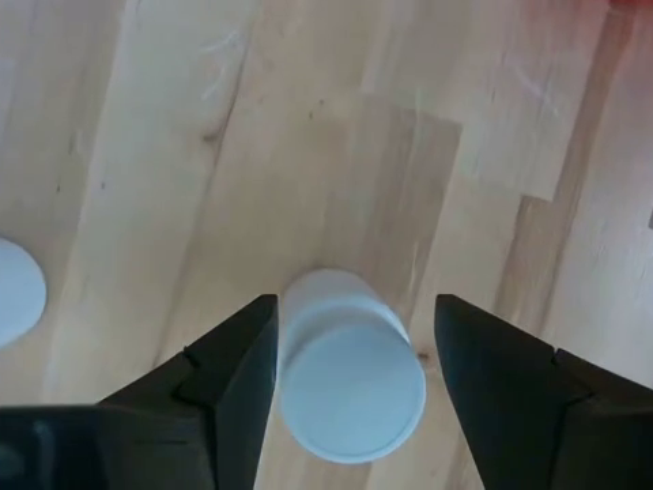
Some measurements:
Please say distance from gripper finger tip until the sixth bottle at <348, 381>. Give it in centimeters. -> 1.8cm
